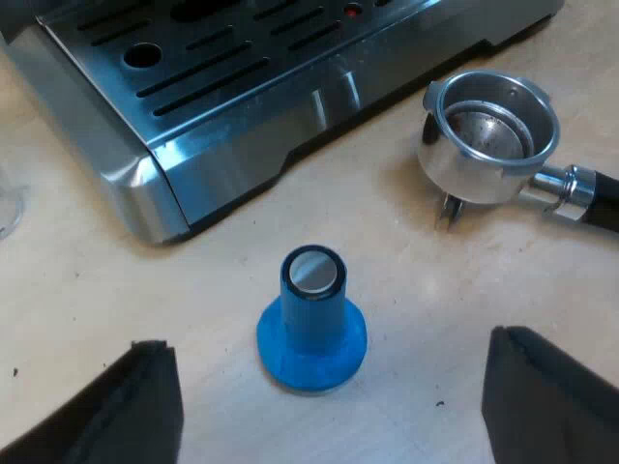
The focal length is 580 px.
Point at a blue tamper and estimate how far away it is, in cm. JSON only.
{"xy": [312, 335], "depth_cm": 23.4}
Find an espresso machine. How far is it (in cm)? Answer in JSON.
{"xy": [188, 101], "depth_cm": 28.6}
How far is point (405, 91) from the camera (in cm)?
37.2
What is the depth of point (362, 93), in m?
0.318
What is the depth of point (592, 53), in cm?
39.7
